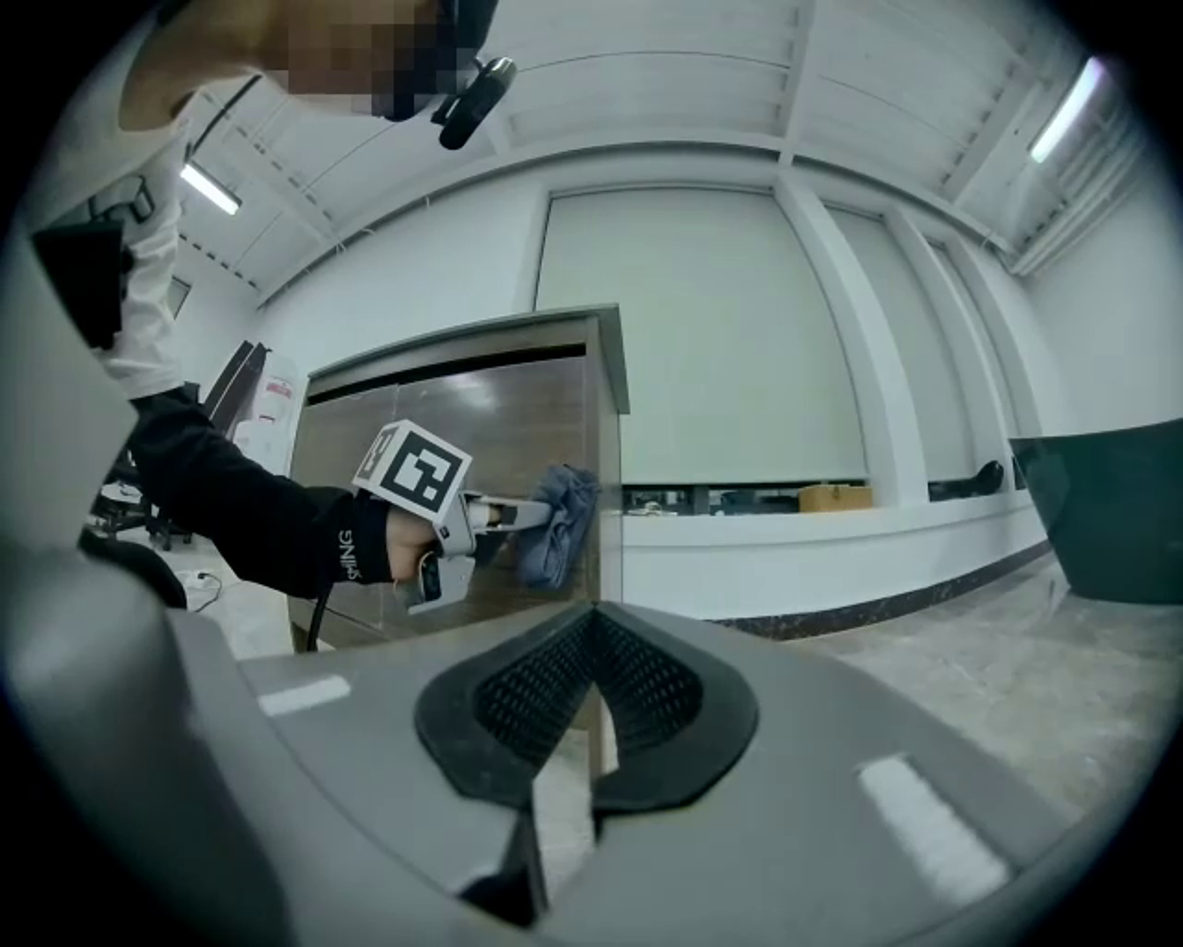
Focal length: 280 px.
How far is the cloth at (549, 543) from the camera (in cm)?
32.0
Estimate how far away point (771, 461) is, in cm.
100.7
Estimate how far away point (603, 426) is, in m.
0.392
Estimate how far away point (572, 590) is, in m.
0.330
